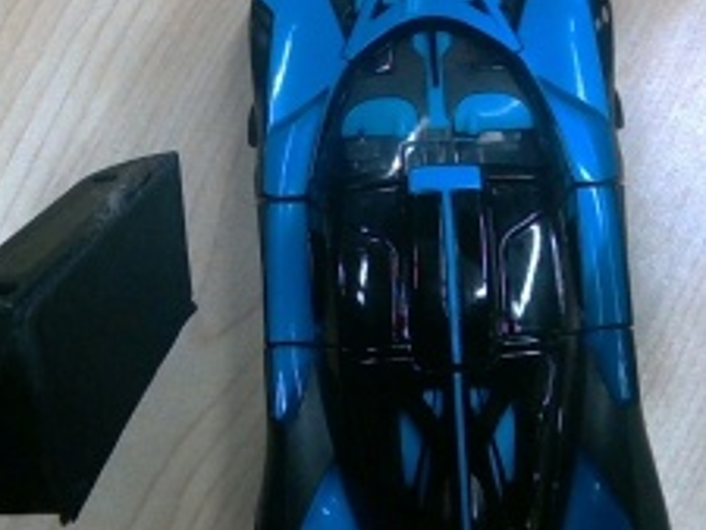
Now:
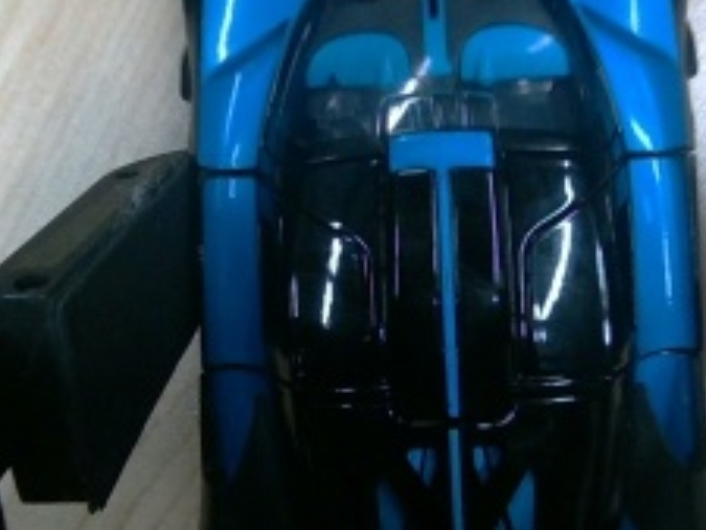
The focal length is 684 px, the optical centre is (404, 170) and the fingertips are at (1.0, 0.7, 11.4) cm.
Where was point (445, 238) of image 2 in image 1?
[449, 238]
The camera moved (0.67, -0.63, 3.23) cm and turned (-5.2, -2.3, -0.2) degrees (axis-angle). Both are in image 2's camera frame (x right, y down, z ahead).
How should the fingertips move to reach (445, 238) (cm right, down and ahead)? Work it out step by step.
Match in image 1: (449, 238)
Lens distortion: small
With the camera's turn undone = (449, 238) rotated by (5.2, 2.3, 0.2) degrees = (476, 176)
Shift in y = 176 - 238 = -62 px
Pixels from centre = 176 - 170 = 6 px
Depth = (focal length * move down - pixels from centre * move ahead) / shift = (684 * (-0.63) - 6 * 3.23) / (-62) = (-430.92 - 19.38) / (-62) = -450.3 / (-62) = 7.3 cm
Right of the camera = (x - centre x) * depth / focal length = (445 - 404) * 7.3 / 684 = 0.4 cm
Down from the camera = (y - centre y) * depth / focal length = (238 - 170) * 7.3 / 684 = 0.7 cm
From the fingertips = (right, down, depth) - fingertips = (0.4, 0.7, 7.3) - (1.0, 0.7, 11.4) = (-0.6, 0.0, -4.1) cm
Would closing now pinch that exact spot? maybe
